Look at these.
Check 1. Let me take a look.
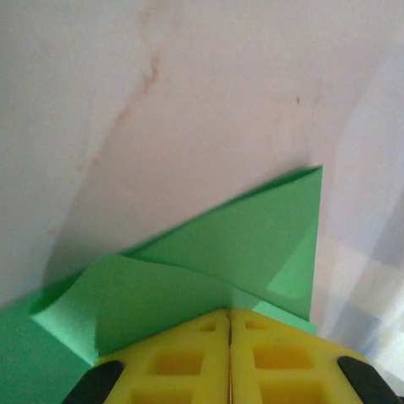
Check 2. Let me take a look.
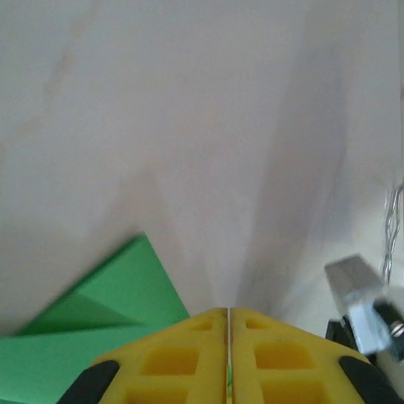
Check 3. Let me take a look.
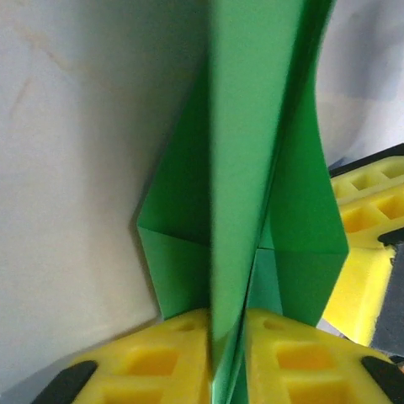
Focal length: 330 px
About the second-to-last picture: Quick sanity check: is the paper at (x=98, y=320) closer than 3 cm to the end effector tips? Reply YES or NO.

NO

